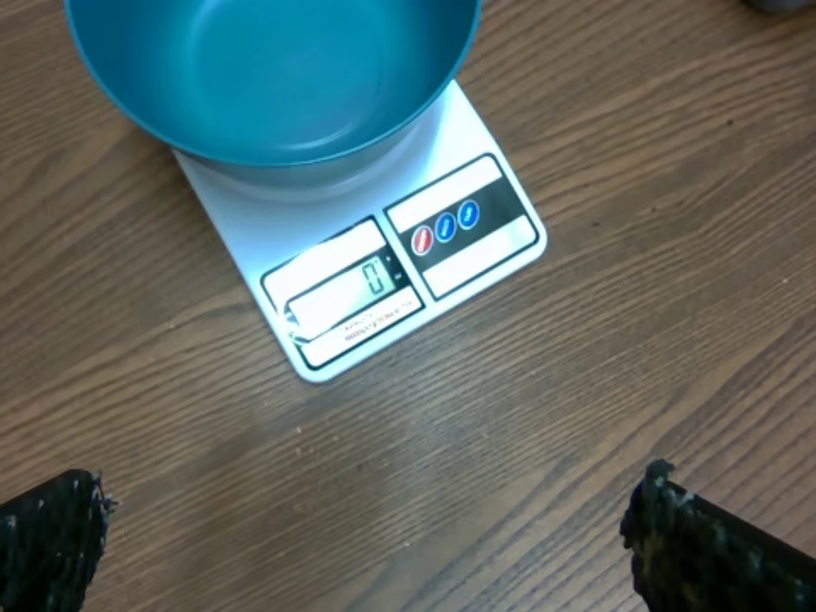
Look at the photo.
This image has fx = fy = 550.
> my fingertips and the blue bowl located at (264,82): how far apart? Answer in millimeters.
242
> If the jaws kept going straight ahead, would they pass within 10 mm of the scale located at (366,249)? Yes or no?
No
> The scale: still ahead of the fingertips after they advance 300 mm in the direction they face? Yes or no?
No
